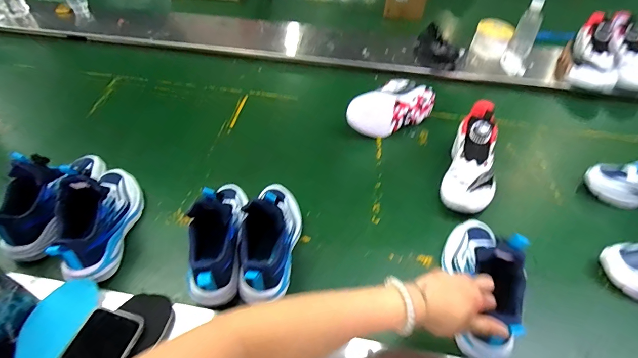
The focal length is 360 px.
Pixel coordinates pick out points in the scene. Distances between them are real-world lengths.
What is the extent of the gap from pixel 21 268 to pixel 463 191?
30.35 inches

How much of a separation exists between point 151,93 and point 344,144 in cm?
54.6

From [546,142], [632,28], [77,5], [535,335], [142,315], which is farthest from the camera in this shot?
[77,5]

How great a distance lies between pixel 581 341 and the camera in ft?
1.813

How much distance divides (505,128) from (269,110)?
584 millimetres

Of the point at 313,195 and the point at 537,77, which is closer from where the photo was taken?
the point at 313,195

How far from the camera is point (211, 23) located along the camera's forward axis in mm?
1230

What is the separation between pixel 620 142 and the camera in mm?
838

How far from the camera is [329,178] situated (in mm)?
793

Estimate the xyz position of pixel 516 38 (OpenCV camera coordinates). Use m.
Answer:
(0.564, -0.402, 1.038)

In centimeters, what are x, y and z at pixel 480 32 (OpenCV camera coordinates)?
(47.4, -43.3, 107.0)

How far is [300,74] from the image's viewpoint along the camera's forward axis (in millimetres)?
1041

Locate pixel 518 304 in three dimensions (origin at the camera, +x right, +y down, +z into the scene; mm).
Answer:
(271, 171, 495)

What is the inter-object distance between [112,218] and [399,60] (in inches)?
34.19

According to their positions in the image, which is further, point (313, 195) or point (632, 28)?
point (632, 28)

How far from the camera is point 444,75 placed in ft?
3.376

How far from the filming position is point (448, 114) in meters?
0.922

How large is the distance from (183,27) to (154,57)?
6.68 inches

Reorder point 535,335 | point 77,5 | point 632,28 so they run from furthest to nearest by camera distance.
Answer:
point 77,5 > point 632,28 > point 535,335

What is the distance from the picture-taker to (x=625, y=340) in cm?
55.3

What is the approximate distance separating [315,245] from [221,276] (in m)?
0.179

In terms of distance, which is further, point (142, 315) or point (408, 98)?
point (408, 98)

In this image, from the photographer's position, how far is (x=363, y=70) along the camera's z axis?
102.2 cm
